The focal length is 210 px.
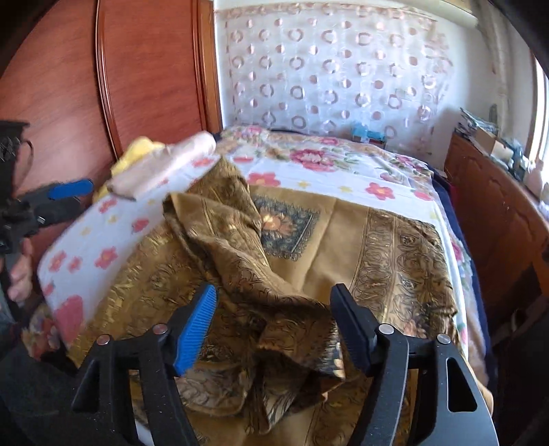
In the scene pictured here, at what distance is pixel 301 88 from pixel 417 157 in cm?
118.7

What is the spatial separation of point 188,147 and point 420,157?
1.88m

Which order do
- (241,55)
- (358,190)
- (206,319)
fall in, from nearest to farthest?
(206,319) < (358,190) < (241,55)

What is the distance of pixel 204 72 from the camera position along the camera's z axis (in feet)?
3.32

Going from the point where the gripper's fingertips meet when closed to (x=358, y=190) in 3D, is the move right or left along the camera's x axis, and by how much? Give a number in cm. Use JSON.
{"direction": "right", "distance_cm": 11.7}

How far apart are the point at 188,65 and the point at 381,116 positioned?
4.982 feet

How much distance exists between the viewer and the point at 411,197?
274 millimetres

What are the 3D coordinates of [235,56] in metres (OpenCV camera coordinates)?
(-0.368, -1.681, 1.482)

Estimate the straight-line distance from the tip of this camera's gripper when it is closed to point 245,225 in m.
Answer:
0.10

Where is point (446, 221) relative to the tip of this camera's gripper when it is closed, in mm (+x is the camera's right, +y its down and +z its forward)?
(663, -82, 494)

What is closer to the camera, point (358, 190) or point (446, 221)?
point (358, 190)

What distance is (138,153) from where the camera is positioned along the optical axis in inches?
22.28

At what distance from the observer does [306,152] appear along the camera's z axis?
1.05 meters

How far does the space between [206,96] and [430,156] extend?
6.095ft

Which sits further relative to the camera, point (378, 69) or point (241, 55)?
point (241, 55)

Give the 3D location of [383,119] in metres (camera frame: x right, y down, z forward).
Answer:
(0.927, -0.963, 1.447)

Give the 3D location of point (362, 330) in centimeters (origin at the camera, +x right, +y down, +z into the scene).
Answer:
(3.2, 3.5, 6.7)

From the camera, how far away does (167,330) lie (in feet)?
0.21

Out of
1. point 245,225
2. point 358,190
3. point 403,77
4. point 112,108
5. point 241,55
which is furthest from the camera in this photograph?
point 241,55

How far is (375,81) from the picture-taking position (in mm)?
1268

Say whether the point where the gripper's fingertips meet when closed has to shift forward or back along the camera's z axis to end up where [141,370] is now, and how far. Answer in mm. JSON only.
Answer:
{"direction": "back", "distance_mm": 84}

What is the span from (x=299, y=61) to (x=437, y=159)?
148.9cm

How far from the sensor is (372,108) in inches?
56.66

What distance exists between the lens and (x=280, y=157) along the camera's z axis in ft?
3.27

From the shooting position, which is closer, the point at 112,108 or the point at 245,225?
the point at 245,225

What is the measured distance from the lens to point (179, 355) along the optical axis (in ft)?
0.19

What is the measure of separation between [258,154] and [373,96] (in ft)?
4.00
